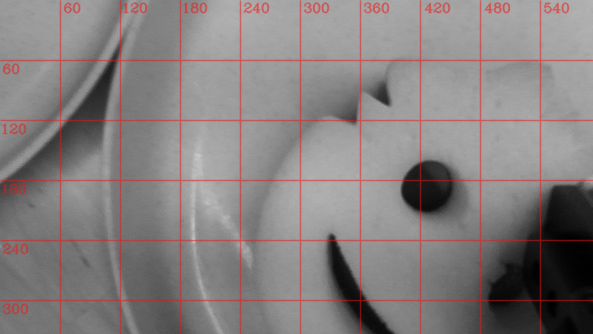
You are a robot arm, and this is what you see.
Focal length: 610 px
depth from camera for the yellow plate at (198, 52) 192 millimetres
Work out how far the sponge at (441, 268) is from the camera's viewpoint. 153 millimetres
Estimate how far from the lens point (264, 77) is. 193 millimetres
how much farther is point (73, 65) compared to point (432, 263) 40 millimetres
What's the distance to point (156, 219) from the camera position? 191 millimetres
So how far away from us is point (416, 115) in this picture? 156 millimetres
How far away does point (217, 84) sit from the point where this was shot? 194 millimetres
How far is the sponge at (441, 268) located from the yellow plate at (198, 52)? 99 millimetres
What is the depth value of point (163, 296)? 190 millimetres
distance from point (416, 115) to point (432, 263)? 38 millimetres
